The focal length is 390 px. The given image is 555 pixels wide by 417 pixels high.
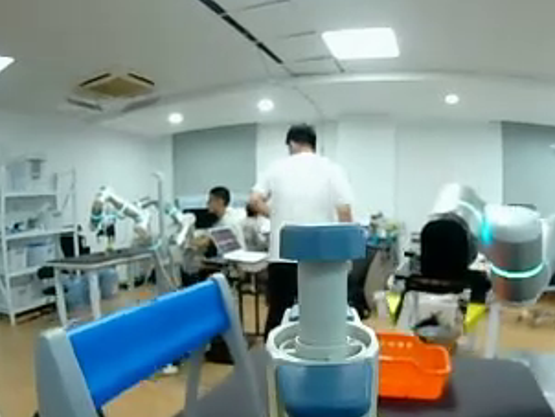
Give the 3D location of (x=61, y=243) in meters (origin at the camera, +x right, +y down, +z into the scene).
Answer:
(-2.951, 0.344, 4.741)

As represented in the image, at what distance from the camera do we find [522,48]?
2758 mm

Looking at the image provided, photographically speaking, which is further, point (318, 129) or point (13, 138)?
point (318, 129)

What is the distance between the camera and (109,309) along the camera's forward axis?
4225mm

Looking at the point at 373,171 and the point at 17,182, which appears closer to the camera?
the point at 17,182

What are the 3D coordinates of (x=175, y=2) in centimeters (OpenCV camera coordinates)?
(-75.3, -150.6, 247.5)

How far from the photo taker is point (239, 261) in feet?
8.843

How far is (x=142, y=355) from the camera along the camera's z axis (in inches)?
13.60

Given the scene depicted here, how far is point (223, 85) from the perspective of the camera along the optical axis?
174.53 inches

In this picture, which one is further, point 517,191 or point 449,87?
point 517,191

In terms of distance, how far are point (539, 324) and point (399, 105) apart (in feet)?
10.590

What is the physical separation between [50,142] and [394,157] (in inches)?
185.93

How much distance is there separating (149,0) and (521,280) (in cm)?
277.5

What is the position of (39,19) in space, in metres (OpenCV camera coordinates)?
(-1.775, -1.490, 2.267)

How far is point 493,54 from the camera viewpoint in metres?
3.040

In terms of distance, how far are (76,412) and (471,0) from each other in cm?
295.8

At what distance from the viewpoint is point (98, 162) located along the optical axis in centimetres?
531.7

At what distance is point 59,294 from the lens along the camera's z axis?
310.9 centimetres

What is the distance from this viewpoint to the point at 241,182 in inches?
245.12

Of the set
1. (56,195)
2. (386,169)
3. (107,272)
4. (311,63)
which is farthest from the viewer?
(386,169)

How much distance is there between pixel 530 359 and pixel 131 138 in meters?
6.036

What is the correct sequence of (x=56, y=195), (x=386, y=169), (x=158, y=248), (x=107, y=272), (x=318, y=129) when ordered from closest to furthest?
1. (x=158, y=248)
2. (x=56, y=195)
3. (x=107, y=272)
4. (x=386, y=169)
5. (x=318, y=129)

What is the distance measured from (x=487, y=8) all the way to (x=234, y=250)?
8.860ft
